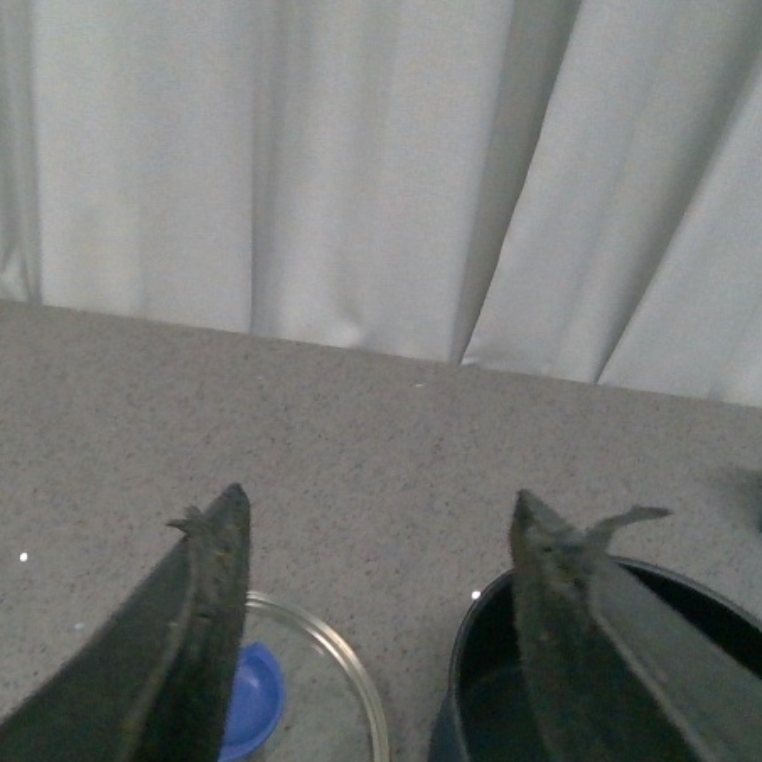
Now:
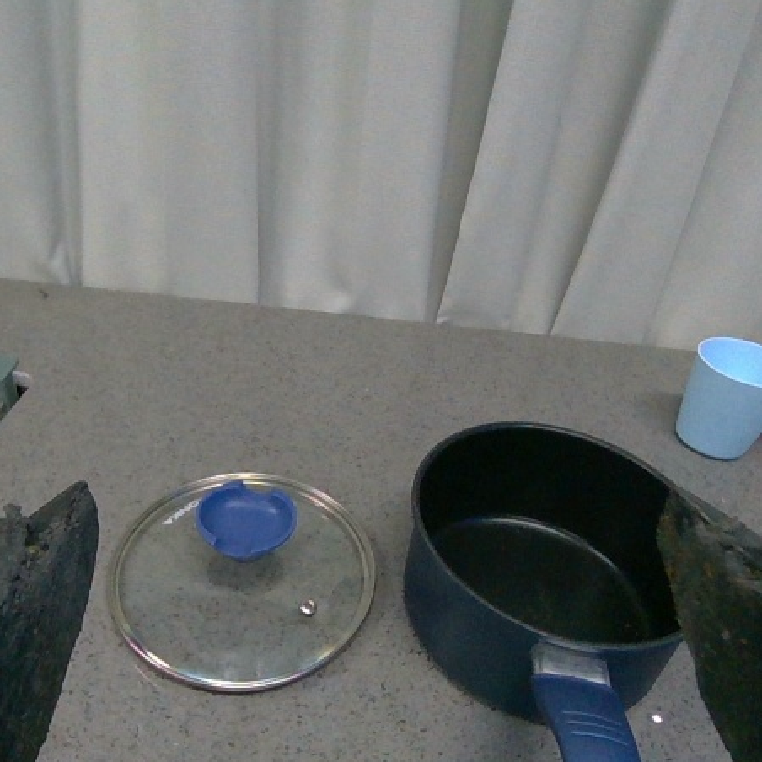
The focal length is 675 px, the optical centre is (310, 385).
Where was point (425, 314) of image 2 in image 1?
[450, 353]
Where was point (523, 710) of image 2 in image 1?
out of view
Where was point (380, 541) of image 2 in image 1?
[394, 696]
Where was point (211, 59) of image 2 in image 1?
[197, 36]
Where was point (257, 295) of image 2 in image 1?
[248, 322]
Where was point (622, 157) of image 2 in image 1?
[711, 179]
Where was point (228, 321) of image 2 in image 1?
[213, 356]
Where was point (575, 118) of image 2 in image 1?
[653, 127]
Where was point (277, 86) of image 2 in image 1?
[280, 73]
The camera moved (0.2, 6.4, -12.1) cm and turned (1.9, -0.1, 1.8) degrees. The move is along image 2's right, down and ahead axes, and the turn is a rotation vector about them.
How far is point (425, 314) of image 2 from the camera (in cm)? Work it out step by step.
In image 1: (450, 353)
Lens distortion: small
Without the rotation = (450, 353) rotated by (-1.9, 0.1, -1.8) degrees = (450, 371)
Parallax in y = 371 - 314 = 57 px
Pixels from centre = 371 - 385 = -14 px
Depth = (focal length · move down - pixels from centre · move ahead) / parallax = (675 · 6.4 - (-14) · (-12.1)) / 57 = (4320 - 169.4) / 57 = 4150.6 / 57 = 72.8 cm
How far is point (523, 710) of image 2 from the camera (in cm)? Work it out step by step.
In image 1: out of view, so can't triangulate
Depth by eye ≈ 35.0 cm
